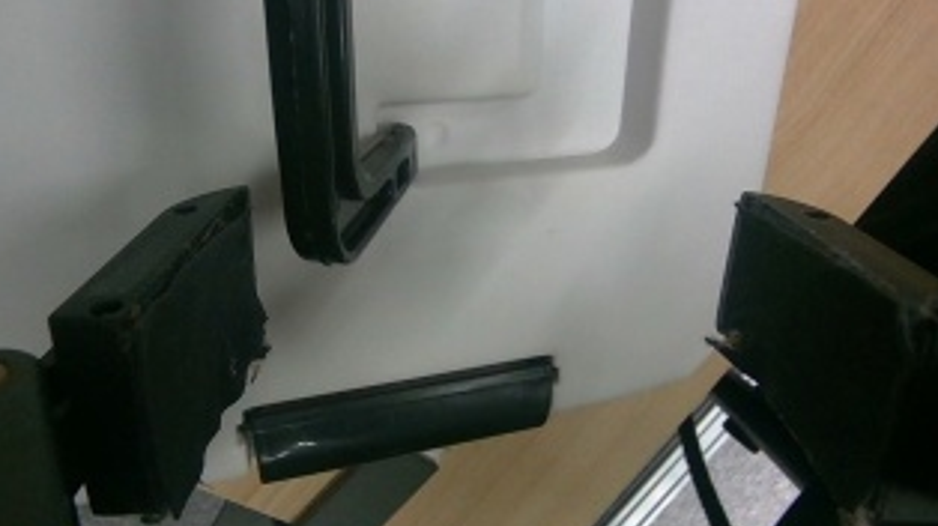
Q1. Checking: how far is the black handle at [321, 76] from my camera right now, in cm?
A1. roughly 6.6 cm

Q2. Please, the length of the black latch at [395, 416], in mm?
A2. roughly 66 mm

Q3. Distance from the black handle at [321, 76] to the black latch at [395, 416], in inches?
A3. roughly 3.6 in

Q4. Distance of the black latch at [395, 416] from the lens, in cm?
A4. roughly 13.7 cm

